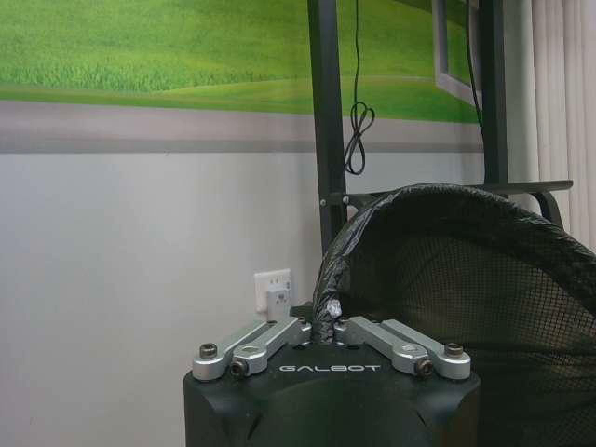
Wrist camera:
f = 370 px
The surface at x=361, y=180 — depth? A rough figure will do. Approximately 899 mm.
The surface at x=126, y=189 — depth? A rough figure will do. Approximately 668 mm.
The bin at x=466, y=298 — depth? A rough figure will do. Approximately 285 mm.
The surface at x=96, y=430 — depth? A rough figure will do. Approximately 657 mm.
